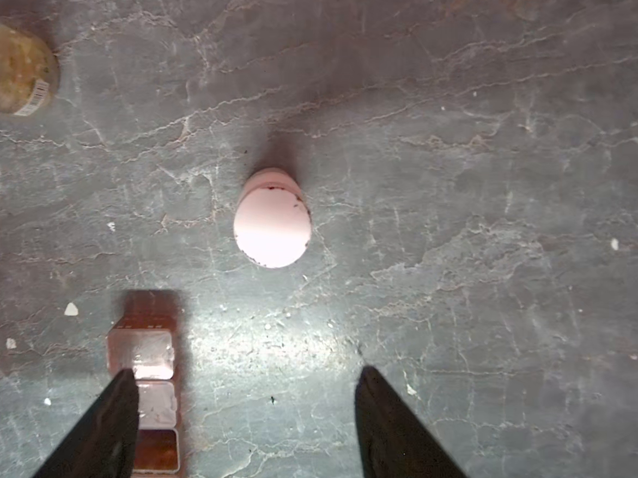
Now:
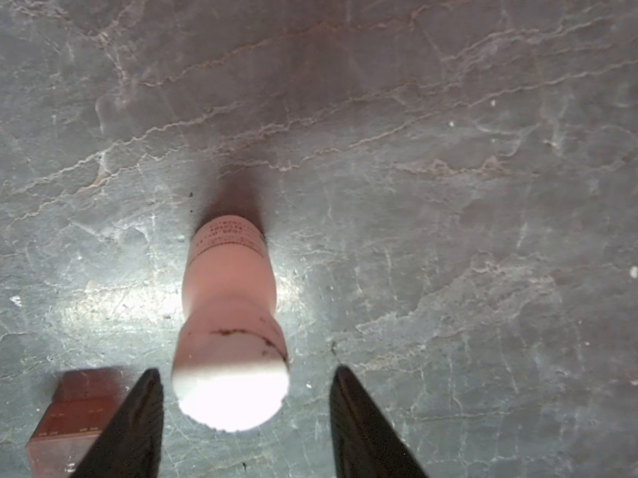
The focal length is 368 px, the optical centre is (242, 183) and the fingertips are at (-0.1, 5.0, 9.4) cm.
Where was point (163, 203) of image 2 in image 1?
[225, 157]
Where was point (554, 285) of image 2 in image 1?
[542, 250]
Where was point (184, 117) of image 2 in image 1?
[246, 94]
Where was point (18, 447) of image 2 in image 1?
[92, 355]
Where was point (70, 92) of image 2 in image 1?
[170, 75]
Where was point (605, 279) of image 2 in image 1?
[588, 248]
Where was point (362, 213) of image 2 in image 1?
[374, 175]
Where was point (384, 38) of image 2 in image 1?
[389, 45]
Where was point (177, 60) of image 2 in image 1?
[243, 55]
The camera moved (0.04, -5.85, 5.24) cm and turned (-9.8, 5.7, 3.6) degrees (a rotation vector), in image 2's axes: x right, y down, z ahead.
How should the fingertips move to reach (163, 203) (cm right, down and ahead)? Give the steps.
In image 1: (225, 157)
Lens distortion: small
With the camera's turn undone = (225, 157) rotated by (9.8, -5.7, -3.6) degrees = (183, 94)
Parallax in y = 94 - 203 = -109 px
Pixels from centre = 94 - 183 = -89 px
Depth = (focal length * move down - pixels from centre * move ahead) / parallax = (368 * (-5.85) - (-89) * 5.24) / (-109) = (-2152.8 - (-466.36)) / (-109) = -1686.44 / (-109) = 15.5 cm
Right of the camera = (x - centre x) * depth / focal length = (163 - 242) * 15.5 / 368 = -3.3 cm
Down from the camera = (y - centre y) * depth / focal length = (203 - 183) * 15.5 / 368 = 0.8 cm
Offset = (right, down, depth) - fingertips = (-3.3, 0.8, 15.5) - (-0.1, 5.0, 9.4) = (-3.2, -4.2, 6.1) cm
Between the fingers? no
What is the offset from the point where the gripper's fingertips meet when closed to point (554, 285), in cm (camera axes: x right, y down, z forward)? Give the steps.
In image 1: (542, 250)
Lens distortion: small
With the camera's turn undone = (542, 250) rotated by (9.8, -5.7, -3.6) degrees = (484, 168)
Parallax in y = 168 - 285 = -117 px
Pixels from centre = 168 - 183 = -15 px
Depth = (focal length * move down - pixels from centre * move ahead) / parallax = (368 * (-5.85) - (-15) * 5.24) / (-117) = (-2152.8 - (-78.6)) / (-117) = -2074.2 / (-117) = 17.7 cm
Right of the camera: about 15.1 cm
Down from the camera: about 4.6 cm
Offset = (right, down, depth) - fingertips = (15.1, 4.6, 17.7) - (-0.1, 5.0, 9.4) = (15.2, -0.4, 8.3) cm
Between the fingers? no
